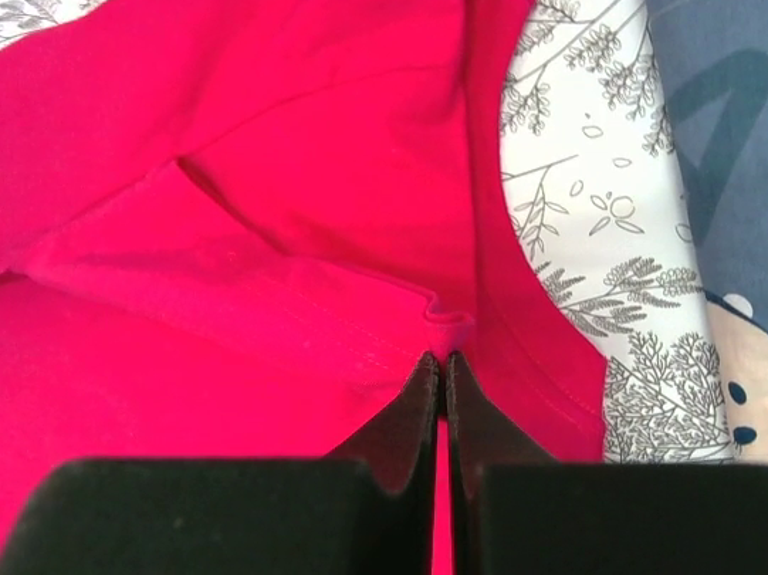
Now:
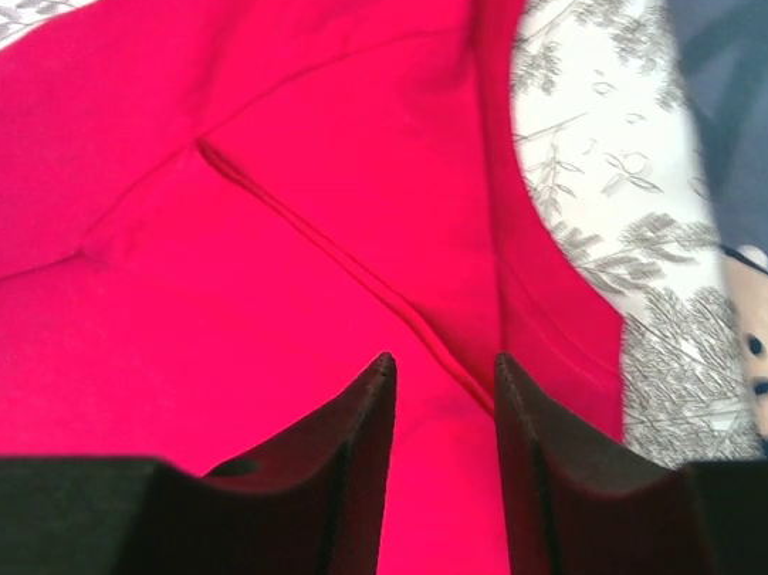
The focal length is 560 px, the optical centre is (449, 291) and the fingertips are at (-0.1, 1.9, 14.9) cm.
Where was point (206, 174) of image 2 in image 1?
[178, 195]
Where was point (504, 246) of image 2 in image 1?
[487, 283]
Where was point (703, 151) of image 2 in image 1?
[688, 197]
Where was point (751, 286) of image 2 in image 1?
[735, 333]
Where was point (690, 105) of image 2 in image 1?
[676, 152]
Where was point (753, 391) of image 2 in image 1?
[735, 440]
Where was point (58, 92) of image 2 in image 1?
[33, 107]
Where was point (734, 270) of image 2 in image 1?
[718, 317]
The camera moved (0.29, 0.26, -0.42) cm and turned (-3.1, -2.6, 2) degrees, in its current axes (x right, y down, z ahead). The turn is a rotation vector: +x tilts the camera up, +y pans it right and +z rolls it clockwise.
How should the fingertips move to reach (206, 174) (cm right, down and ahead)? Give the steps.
Match in image 1: (178, 195)
Lens distortion: small
Without the rotation = (178, 195) rotated by (3.1, 2.6, -2) degrees = (202, 175)
Parallax in x = 202 - 206 = -4 px, too small to triangulate
Depth ≈ 25.2 cm
Right of the camera = (x - centre x) · depth / focal length = (206 - 449) · 25.2 / 560 = -10.9 cm
Down from the camera = (y - centre y) · depth / focal length = (174 - 291) · 25.2 / 560 = -5.3 cm
Offset = (right, down, depth) - fingertips = (-10.9, -5.3, 25.2) - (-0.1, 1.9, 14.9) = (-10.8, -7.2, 10.3) cm
Is that point where the fingertips would close? no
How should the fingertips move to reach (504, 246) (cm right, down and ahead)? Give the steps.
Match in image 1: (487, 283)
Lens distortion: small
Without the rotation = (487, 283) rotated by (3.1, 2.6, -2) degrees = (512, 251)
Parallax in x = 512 - 504 = 8 px, too small to triangulate
Depth ≈ 21.9 cm
Right of the camera = (x - centre x) · depth / focal length = (504 - 449) · 21.9 / 560 = 2.2 cm
Down from the camera = (y - centre y) · depth / focal length = (246 - 291) · 21.9 / 560 = -1.8 cm
Offset = (right, down, depth) - fingertips = (2.2, -1.8, 21.9) - (-0.1, 1.9, 14.9) = (2.3, -3.7, 7.0) cm
Is that point where the fingertips would close? no
